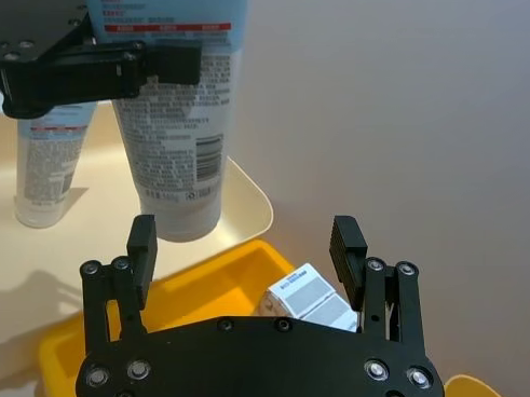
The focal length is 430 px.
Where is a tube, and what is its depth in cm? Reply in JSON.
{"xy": [50, 140], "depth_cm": 39.3}
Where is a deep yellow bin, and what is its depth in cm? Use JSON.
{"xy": [225, 286], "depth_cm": 44.1}
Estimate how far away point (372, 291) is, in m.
0.138
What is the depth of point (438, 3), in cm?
33.4
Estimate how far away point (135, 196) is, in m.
0.535
